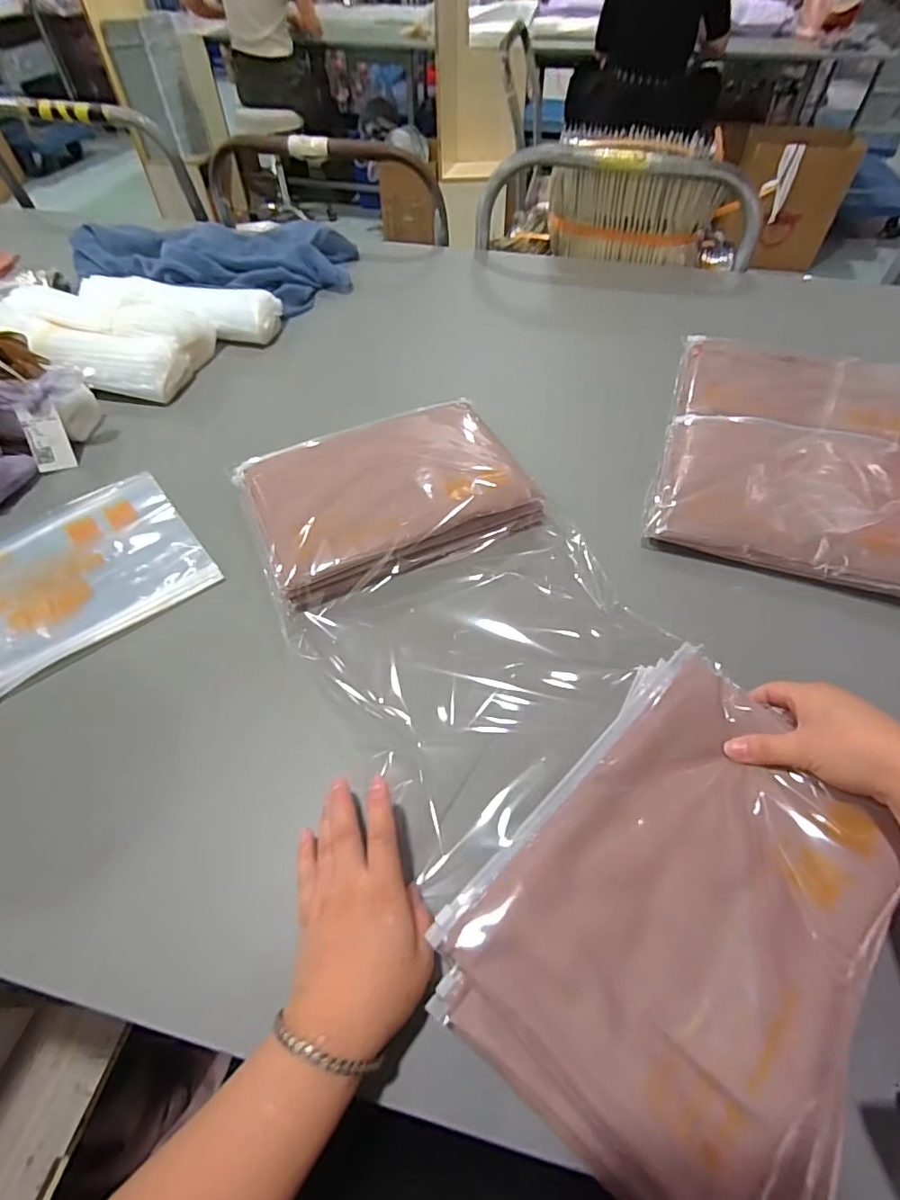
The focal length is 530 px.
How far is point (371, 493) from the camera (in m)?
0.552
